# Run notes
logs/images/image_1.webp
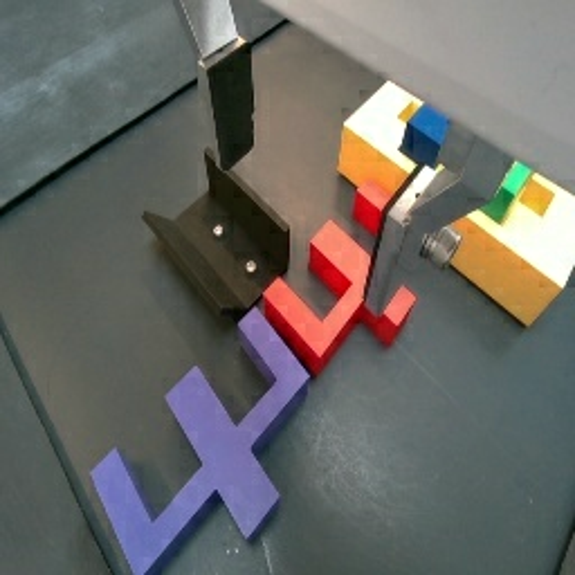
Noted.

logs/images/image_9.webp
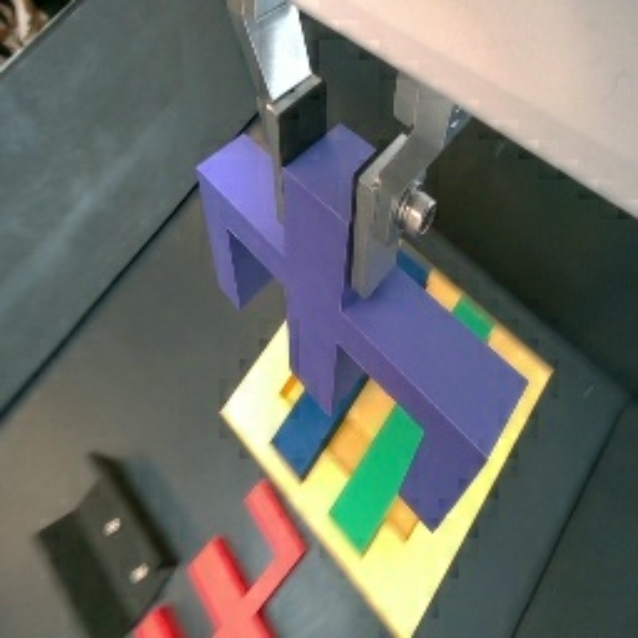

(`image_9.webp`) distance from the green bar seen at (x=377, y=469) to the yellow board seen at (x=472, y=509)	4 inches
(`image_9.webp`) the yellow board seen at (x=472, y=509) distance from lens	13 inches
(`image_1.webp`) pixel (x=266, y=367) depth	11 inches
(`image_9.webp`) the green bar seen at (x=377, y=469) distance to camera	13 inches
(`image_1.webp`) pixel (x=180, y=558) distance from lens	10 inches
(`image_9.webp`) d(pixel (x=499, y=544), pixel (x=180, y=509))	13 inches
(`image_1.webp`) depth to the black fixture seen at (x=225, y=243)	14 inches
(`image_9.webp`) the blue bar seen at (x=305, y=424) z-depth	14 inches
